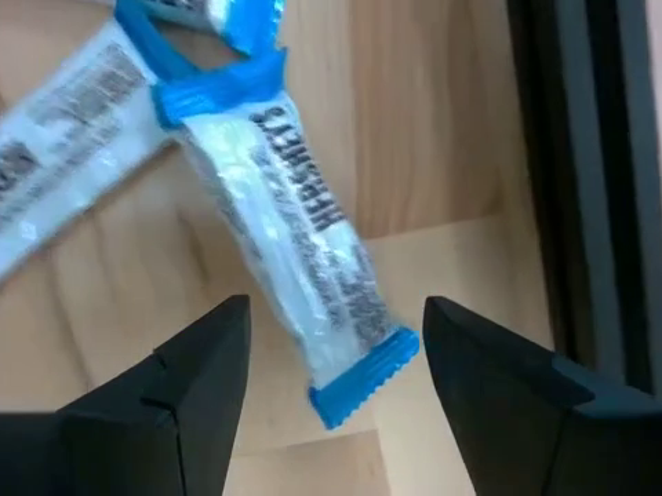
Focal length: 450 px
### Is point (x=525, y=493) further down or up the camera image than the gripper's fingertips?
down

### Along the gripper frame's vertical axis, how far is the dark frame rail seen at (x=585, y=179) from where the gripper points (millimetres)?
up: 32

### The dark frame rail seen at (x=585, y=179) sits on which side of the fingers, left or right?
right

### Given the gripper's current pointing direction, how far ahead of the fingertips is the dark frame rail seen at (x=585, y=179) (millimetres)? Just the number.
14

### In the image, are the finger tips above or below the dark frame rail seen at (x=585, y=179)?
below

